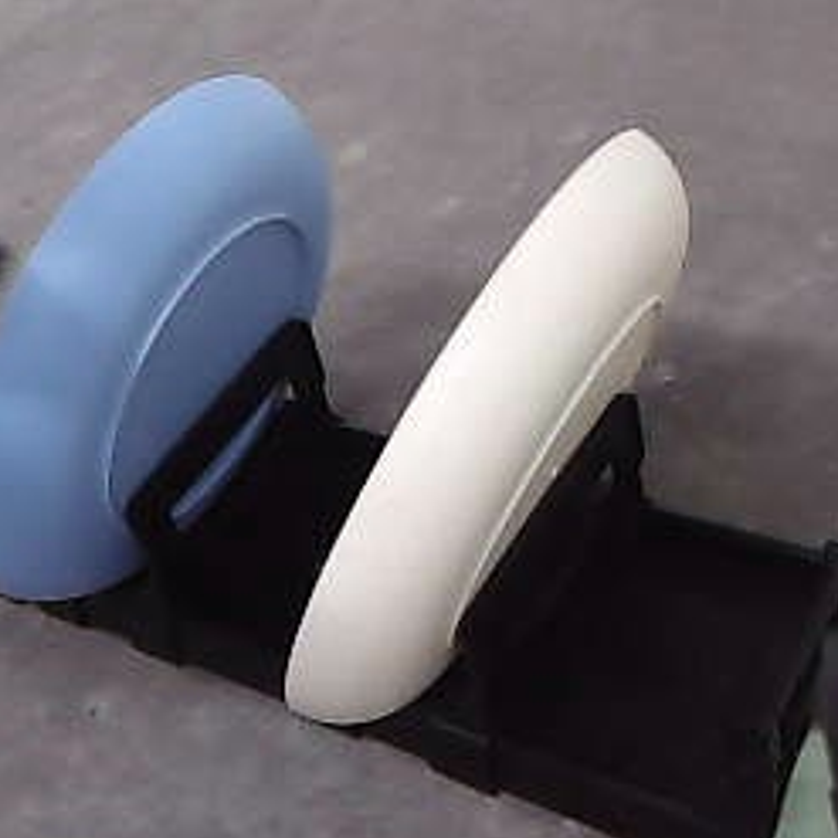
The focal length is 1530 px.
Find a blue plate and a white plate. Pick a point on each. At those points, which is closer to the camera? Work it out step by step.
Blue plate: at (188, 245), depth ≈ 47.4 cm
White plate: at (551, 340), depth ≈ 35.6 cm
Depths: 35.6 < 47.4
Answer: white plate
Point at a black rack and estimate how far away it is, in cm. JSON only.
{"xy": [625, 687], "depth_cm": 48.6}
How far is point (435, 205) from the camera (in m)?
0.732
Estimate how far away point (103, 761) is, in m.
0.526
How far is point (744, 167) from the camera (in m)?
0.689
